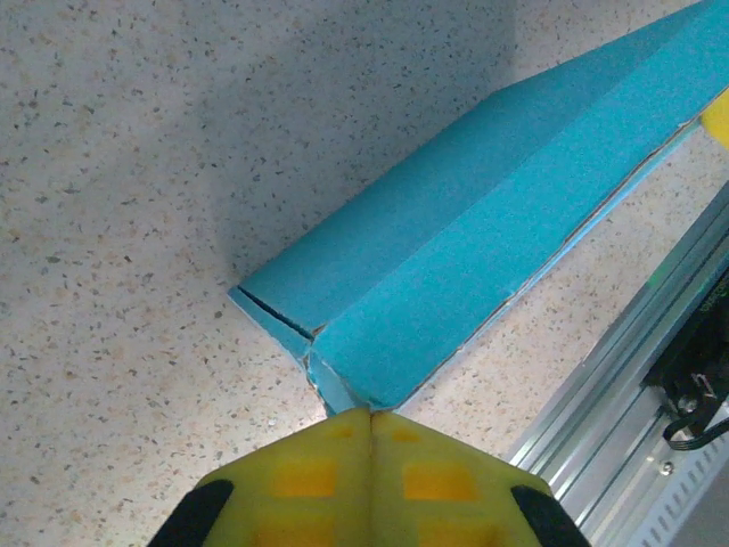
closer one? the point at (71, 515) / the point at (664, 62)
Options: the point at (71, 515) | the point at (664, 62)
the point at (664, 62)

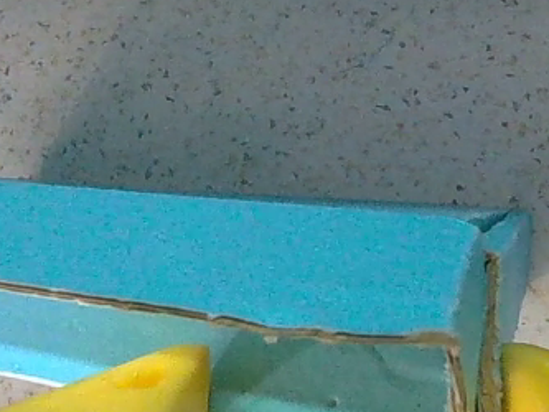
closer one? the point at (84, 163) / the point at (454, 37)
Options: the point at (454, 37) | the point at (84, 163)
the point at (454, 37)

